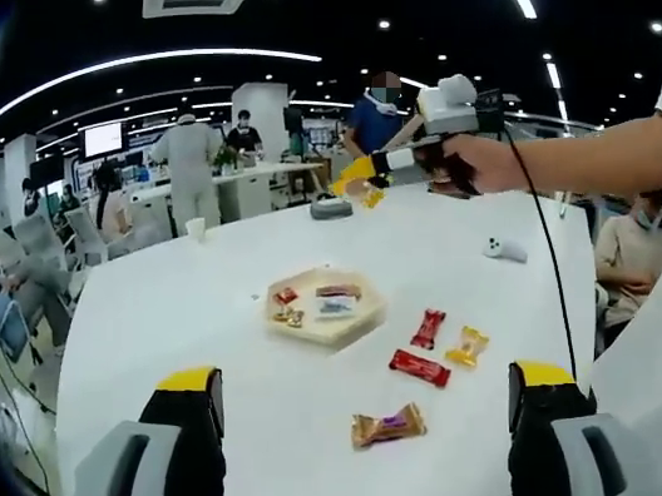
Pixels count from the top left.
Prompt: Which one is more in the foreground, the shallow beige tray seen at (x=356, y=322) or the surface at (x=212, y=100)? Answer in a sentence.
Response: Between the shallow beige tray seen at (x=356, y=322) and the surface at (x=212, y=100), the one closer to the camera is the shallow beige tray seen at (x=356, y=322).

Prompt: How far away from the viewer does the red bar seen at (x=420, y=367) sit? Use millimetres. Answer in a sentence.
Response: In camera coordinates, the red bar seen at (x=420, y=367) has a depth of 316 mm.

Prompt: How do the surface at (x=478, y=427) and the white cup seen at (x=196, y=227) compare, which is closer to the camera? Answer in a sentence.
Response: Of the white cup seen at (x=196, y=227) and the surface at (x=478, y=427), the one nearer the lens is the surface at (x=478, y=427).

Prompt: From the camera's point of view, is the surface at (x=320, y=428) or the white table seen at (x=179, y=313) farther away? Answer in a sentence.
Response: Comparing how far the white table seen at (x=179, y=313) and the surface at (x=320, y=428) are from the camera, the farther is the white table seen at (x=179, y=313).

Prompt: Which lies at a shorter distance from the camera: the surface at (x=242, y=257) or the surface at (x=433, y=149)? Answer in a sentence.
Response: Between the surface at (x=242, y=257) and the surface at (x=433, y=149), the one closer to the camera is the surface at (x=433, y=149).

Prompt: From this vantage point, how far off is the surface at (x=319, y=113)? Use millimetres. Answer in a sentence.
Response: The depth of the surface at (x=319, y=113) is 5659 mm.

